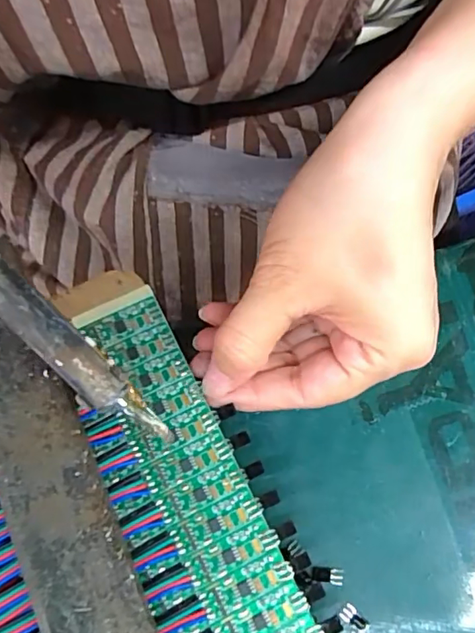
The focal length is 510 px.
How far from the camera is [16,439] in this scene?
0.175 m

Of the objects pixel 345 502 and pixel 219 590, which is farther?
pixel 345 502

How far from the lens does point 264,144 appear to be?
27.0 centimetres

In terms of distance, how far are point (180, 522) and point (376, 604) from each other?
0.091 m

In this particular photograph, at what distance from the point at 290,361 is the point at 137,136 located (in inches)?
5.70

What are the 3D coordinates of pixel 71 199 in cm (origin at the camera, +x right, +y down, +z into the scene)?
(-8.2, -5.6, 28.0)

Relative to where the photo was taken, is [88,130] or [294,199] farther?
[88,130]

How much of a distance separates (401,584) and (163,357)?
13.5 centimetres

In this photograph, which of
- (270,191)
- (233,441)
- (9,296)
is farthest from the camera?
(270,191)

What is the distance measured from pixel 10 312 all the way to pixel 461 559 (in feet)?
0.636

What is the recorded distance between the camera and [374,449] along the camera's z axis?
8.47 inches

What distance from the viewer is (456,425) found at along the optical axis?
0.215 metres

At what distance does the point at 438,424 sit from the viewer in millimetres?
216

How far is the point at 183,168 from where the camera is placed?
0.279 meters

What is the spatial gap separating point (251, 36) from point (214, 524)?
6.84 inches

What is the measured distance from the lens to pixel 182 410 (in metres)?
0.196

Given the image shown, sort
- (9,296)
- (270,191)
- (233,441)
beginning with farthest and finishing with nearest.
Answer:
(270,191)
(233,441)
(9,296)

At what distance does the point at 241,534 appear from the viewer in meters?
0.177

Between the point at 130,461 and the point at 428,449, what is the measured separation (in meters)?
0.125

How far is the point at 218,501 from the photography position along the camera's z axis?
0.182 m

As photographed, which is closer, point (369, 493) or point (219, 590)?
point (219, 590)

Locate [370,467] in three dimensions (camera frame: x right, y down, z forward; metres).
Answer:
(0.058, 0.067, 0.213)

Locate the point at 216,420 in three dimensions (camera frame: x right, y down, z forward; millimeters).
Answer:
(-7, 41, 193)
